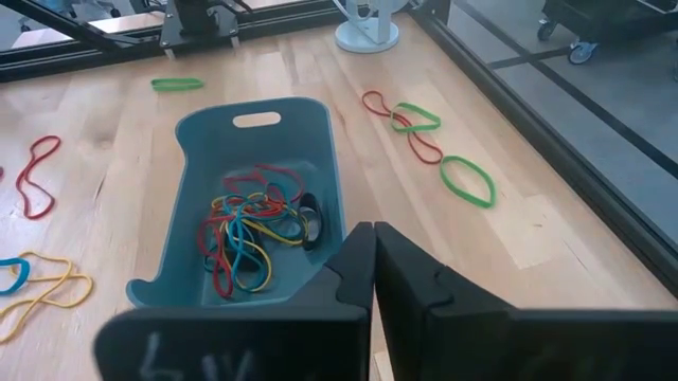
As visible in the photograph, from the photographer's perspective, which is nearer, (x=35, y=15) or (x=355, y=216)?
(x=355, y=216)

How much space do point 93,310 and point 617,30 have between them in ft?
8.615

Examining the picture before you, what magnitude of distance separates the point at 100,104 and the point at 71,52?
15.7cm

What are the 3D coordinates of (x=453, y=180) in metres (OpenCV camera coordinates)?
(0.121, -0.011, 0.359)

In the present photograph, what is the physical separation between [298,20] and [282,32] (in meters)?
0.034

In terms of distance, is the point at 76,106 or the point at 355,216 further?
the point at 76,106

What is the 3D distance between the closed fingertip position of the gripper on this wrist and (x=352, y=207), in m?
0.234

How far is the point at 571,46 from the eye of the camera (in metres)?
1.979

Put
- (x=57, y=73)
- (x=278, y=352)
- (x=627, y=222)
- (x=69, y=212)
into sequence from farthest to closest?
(x=57, y=73) > (x=69, y=212) > (x=627, y=222) > (x=278, y=352)

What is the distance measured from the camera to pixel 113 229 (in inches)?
13.47

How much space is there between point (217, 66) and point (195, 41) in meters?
0.062

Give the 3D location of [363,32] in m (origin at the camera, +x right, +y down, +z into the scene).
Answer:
(0.041, -0.257, 0.553)

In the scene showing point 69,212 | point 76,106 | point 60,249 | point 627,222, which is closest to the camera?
point 627,222

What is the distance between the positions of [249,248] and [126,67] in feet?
1.466

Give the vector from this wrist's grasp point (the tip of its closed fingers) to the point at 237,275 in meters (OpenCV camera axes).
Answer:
(-0.097, 0.054, 0.186)

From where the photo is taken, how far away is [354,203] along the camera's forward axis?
1.136 ft

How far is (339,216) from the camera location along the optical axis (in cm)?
24.8

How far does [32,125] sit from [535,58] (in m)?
2.355

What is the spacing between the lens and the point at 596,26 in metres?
1.853

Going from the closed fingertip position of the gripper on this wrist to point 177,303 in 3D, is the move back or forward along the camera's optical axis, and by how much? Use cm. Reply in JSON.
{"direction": "forward", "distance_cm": 14.8}

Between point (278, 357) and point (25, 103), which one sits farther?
point (25, 103)

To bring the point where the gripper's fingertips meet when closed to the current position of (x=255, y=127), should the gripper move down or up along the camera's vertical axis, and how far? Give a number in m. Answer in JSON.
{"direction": "up", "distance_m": 0.083}

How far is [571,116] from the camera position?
169.4 cm

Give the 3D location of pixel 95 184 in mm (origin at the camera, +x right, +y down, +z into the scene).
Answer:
(-274, -7, 385)

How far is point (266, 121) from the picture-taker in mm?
374

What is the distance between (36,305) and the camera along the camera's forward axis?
0.961 feet

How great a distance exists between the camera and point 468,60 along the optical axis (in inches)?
18.85
